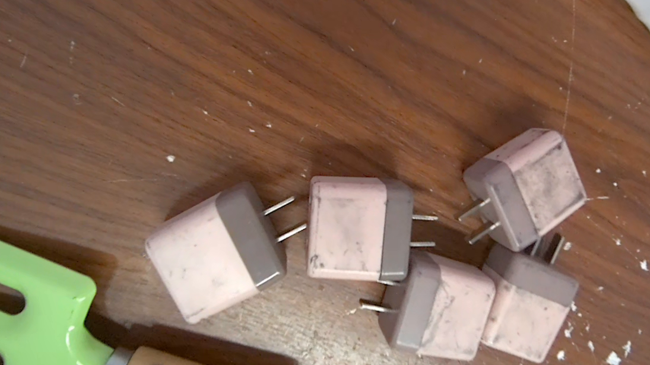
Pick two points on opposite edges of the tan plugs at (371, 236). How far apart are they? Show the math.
Actual span ≈ 4.3 cm
Opposite edges: (368, 280), (376, 178)
Span in pixels = √((376 - 368)² + (280 - 178)²) = 102 px
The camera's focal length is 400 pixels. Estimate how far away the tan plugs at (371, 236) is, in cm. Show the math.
Distance from the camera = focal length · actual span / span in pixels = 400 · 4.3 / 102 = 16.9 cm
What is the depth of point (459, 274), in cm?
18.9
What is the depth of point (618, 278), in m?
0.239
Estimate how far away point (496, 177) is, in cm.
18.6
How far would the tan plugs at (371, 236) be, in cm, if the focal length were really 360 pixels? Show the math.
Distance from the camera = focal length · actual span / span in pixels = 360 · 4.3 / 102 = 15.2 cm
